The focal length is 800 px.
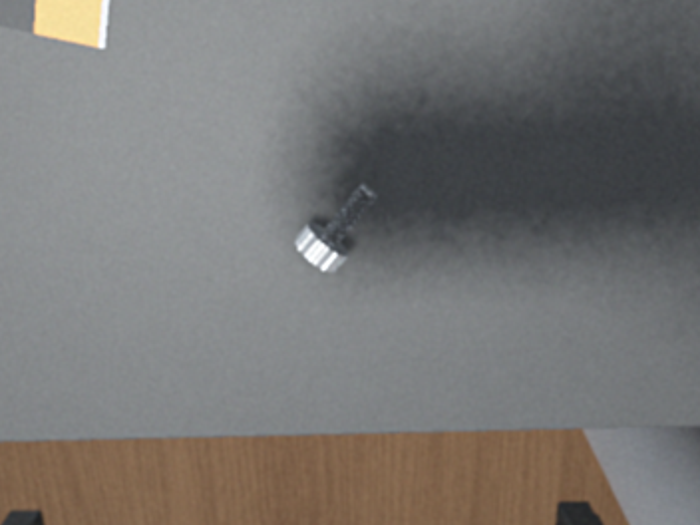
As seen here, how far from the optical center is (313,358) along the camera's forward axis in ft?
1.065

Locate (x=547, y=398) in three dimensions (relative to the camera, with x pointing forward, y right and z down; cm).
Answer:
(33.3, 8.4, 5.7)

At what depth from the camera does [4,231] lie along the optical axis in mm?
304

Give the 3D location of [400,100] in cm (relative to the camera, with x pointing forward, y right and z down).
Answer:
(28.7, 1.8, -5.8)

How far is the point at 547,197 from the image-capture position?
0.986 feet

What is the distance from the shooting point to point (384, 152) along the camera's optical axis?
0.963 feet

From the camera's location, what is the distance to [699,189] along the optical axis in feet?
0.983

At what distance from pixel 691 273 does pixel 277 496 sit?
4.021 ft

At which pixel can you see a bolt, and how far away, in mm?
(331,235), 292 mm

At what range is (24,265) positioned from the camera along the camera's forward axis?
0.309m

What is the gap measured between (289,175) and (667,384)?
7.09 inches

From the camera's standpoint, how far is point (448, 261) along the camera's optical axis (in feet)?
1.016

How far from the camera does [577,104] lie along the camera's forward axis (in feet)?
0.944
